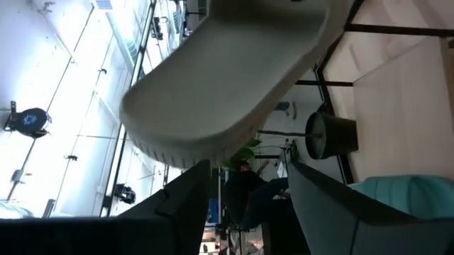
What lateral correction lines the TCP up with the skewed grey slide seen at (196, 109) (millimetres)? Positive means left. 32
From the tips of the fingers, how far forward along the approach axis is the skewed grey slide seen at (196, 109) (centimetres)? 5
